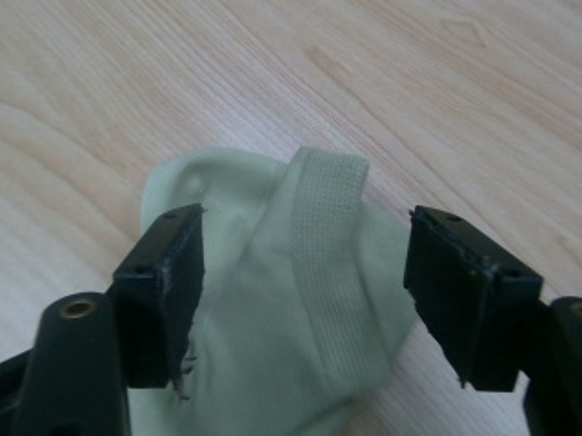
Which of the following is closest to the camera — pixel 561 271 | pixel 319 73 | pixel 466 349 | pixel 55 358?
pixel 55 358

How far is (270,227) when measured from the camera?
116 millimetres

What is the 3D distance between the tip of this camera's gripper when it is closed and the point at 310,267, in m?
0.009

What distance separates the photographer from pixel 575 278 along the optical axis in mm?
138

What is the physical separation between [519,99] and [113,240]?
0.166 metres

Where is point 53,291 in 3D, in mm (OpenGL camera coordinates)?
(-76, -23, -121)

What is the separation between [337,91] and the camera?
15.9 cm

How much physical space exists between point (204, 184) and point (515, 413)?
114 mm

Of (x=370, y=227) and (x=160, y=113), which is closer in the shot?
(x=370, y=227)

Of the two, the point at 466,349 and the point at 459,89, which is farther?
the point at 459,89

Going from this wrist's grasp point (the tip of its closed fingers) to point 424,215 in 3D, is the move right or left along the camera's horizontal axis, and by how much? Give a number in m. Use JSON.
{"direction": "right", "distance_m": 0.029}

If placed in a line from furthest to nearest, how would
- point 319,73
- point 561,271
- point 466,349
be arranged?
1. point 319,73
2. point 561,271
3. point 466,349

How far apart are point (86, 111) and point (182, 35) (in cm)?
5.2

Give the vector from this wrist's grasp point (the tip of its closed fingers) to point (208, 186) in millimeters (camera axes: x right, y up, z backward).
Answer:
(-27, 16, -8)

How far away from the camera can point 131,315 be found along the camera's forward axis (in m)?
0.067

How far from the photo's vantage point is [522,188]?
14.9 centimetres

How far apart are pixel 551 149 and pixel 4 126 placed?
0.208 meters

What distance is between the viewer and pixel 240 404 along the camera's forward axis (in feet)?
0.335

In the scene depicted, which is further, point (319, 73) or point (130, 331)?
point (319, 73)

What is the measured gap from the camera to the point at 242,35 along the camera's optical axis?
0.167m

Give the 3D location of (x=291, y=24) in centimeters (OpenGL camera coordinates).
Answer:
(0.0, 8.4, -17.1)

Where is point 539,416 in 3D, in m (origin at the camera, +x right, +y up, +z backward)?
(0.039, -0.031, -0.064)

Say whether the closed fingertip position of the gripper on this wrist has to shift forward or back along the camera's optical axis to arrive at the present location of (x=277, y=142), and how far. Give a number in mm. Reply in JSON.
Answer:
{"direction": "forward", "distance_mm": 35}

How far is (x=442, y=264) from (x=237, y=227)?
0.213 feet

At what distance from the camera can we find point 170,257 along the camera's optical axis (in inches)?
2.79

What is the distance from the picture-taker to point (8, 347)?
11.4cm

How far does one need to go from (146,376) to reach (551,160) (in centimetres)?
15.9
